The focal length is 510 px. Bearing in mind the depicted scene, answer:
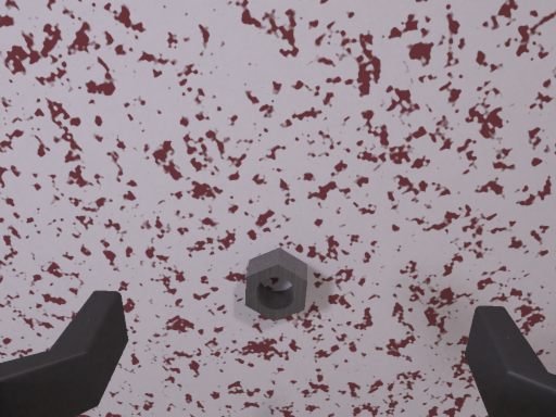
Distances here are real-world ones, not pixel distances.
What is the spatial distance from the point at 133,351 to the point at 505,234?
0.744 ft

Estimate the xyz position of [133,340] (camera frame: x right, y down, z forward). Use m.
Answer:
(-0.088, 0.080, 0.309)

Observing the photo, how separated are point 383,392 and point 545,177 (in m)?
0.162

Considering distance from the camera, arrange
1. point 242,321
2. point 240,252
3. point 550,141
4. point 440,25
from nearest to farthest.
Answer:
1. point 440,25
2. point 550,141
3. point 240,252
4. point 242,321

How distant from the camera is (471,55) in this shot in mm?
226

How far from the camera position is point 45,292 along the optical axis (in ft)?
0.971

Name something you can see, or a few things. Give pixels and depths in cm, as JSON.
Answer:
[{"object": "nut", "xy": [272, 298], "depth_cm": 28.1}]

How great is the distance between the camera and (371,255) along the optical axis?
27.5cm

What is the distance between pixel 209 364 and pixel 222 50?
0.190 metres

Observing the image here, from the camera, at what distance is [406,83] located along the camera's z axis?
23.3cm

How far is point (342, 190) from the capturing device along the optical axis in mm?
258

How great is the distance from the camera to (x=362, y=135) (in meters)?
0.245

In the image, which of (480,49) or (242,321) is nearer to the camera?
(480,49)

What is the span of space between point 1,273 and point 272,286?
15.6 cm

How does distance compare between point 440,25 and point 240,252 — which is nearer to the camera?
point 440,25

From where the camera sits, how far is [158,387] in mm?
326

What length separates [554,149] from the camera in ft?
0.799

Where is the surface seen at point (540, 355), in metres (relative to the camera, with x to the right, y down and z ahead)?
(0.155, 0.087, 0.300)
